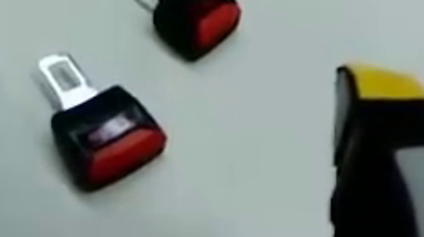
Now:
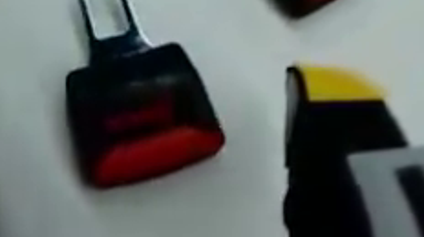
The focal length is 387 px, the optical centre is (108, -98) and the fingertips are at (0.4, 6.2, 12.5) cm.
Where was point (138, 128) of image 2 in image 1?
[109, 141]
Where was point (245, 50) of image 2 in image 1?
[161, 86]
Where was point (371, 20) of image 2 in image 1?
[247, 59]
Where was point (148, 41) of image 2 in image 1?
[98, 88]
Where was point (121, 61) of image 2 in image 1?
[84, 102]
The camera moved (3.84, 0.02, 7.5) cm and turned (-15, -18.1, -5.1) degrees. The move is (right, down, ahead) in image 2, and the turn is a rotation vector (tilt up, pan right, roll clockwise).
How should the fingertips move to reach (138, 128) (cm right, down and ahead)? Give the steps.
In image 1: (109, 141)
Lens distortion: too large to triangulate
Depth ≈ 11.0 cm
Right of the camera ≈ 1.0 cm
Down from the camera ≈ 7.4 cm
From the fingertips = (right, down, depth) − fingertips = (1.0, 7.4, 11.0) − (0.4, 6.2, 12.5) = (0.6, 1.2, -1.5) cm
If I closed now, would that point be between the fingertips? maybe
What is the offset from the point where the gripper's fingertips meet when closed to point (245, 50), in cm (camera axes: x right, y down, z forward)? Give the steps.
In image 1: (161, 86)
Lens distortion: too large to triangulate
Depth ≈ 15.3 cm
Right of the camera ≈ 6.0 cm
Down from the camera ≈ 6.5 cm
From the fingertips = (right, down, depth) − fingertips = (6.0, 6.5, 15.3) − (0.4, 6.2, 12.5) = (5.6, 0.3, 2.8) cm
If I closed now, would that point be between the fingertips? no
